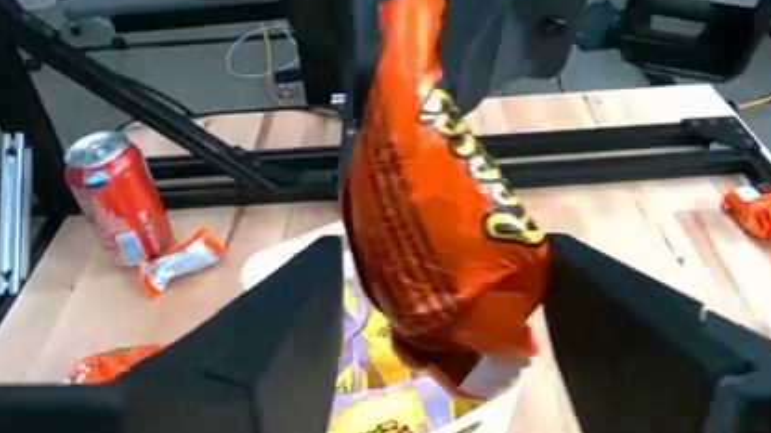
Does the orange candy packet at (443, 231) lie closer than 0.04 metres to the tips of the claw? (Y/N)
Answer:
Y
